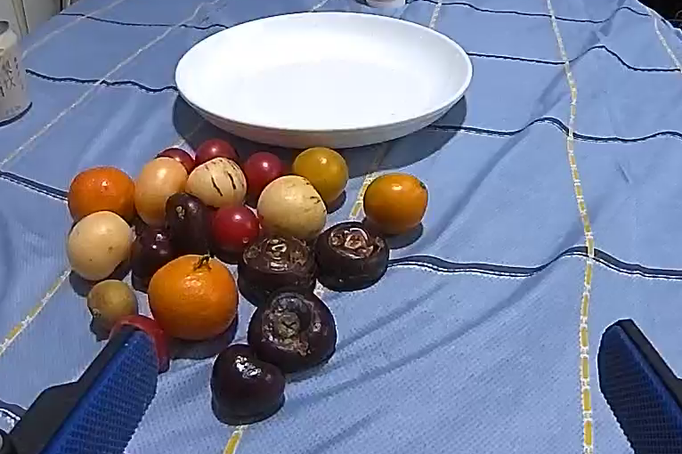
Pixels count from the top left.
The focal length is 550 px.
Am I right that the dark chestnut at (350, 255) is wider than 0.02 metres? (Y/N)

Y.

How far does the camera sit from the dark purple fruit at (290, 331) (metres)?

0.253 metres.

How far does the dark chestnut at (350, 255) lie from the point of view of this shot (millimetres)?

298 millimetres.

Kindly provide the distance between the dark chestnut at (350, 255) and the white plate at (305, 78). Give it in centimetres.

25.4 centimetres.

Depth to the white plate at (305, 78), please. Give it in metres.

0.507 metres.

